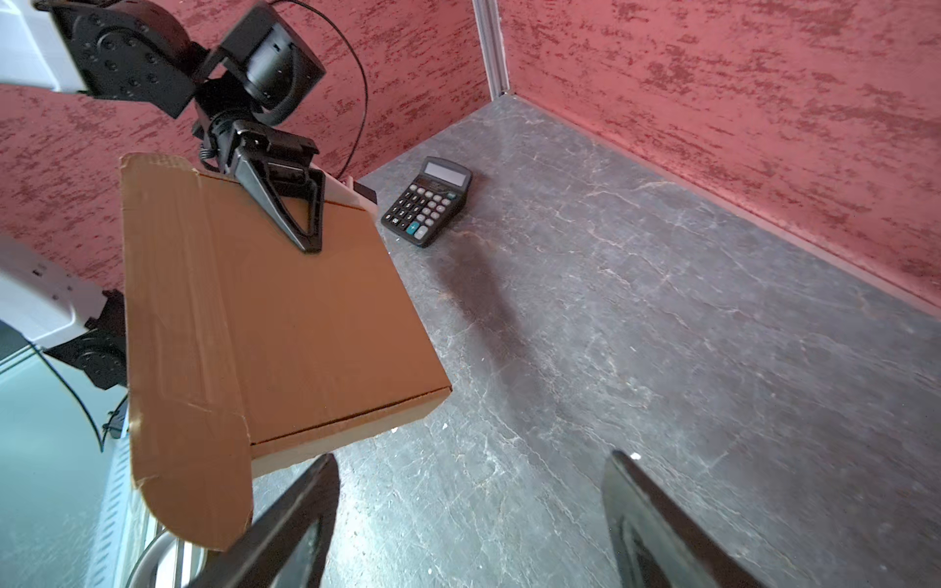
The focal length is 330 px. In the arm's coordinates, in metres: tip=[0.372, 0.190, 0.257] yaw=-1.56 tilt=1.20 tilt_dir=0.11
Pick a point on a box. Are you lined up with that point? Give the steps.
Box: pixel (282, 358)
Spot straight below the gripper: (534, 552)
Gap right in the image ~ -0.117 m
Gap up in the image ~ 0.074 m
Image right, in the arm's axes = (cos(yaw), sin(yaw)) = (cos(-1.56), sin(-1.56)) = (0.011, -1.000)
Image up, in the arm's axes = (-sin(yaw), cos(yaw)) = (1.000, 0.011)
Move = gap right * image right + gap up * image up = -0.117 * (0.011, -1.000) + 0.074 * (1.000, 0.011) = (0.073, 0.118) m
Goal = tip + move = (0.372, 0.190) + (0.073, 0.118) = (0.445, 0.308) m
Length of the move = sqrt(0.073**2 + 0.118**2) = 0.139 m
Lined up (within 0.02 m)? 0.139 >= 0.02, so no
